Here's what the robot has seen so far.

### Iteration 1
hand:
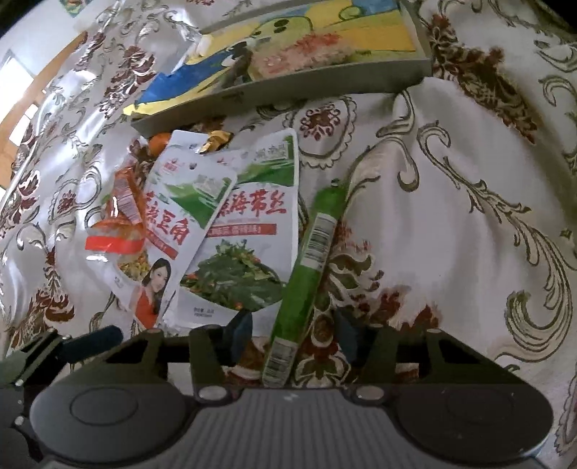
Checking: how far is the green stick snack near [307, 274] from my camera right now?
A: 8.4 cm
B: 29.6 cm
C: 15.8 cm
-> C

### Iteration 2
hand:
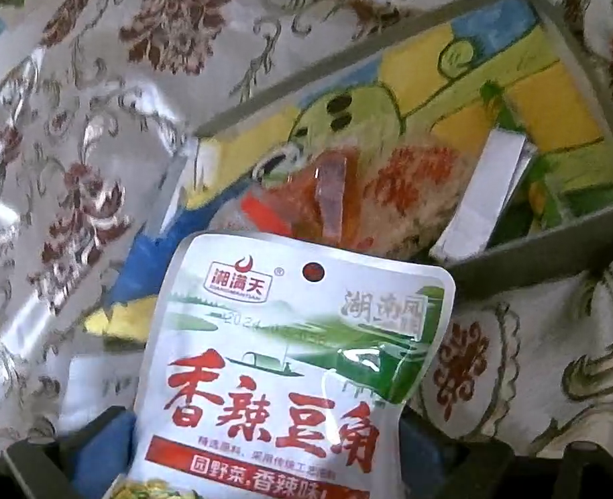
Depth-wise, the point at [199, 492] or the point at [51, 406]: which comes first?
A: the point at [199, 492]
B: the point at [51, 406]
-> A
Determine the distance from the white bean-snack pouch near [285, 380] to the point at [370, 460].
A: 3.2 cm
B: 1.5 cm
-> A
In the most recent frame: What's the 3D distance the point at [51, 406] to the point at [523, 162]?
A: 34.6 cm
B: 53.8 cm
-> A
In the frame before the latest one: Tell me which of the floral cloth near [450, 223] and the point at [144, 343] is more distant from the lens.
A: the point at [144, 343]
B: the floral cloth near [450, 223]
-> B

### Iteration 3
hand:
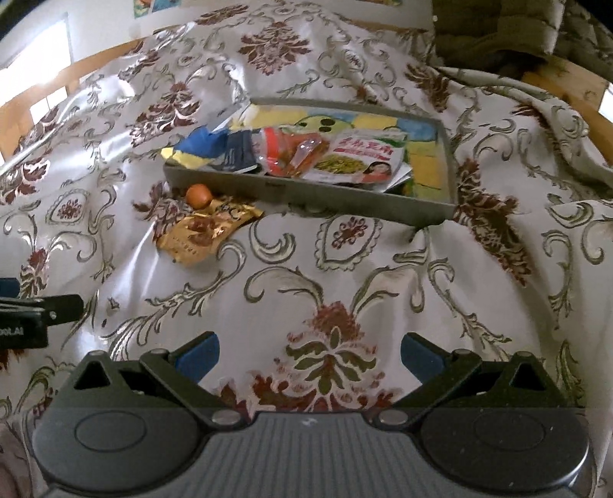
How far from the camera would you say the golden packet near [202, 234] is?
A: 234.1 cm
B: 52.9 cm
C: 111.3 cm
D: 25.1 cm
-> D
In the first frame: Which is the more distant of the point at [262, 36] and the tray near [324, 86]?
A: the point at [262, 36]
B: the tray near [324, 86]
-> A
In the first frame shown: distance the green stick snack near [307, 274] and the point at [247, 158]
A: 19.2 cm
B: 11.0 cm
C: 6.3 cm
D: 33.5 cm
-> B
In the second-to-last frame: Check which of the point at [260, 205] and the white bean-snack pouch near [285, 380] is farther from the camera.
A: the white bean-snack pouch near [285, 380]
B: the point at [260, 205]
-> B
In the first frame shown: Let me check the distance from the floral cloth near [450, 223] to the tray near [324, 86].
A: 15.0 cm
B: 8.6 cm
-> A
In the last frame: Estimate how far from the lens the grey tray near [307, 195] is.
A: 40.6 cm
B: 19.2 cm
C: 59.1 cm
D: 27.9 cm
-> D
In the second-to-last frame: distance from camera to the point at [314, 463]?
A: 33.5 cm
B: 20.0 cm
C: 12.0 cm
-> C
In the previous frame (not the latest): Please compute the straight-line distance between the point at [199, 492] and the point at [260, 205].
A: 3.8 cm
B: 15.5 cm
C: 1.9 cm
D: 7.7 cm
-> B
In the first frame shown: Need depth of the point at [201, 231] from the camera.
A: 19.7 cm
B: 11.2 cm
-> A
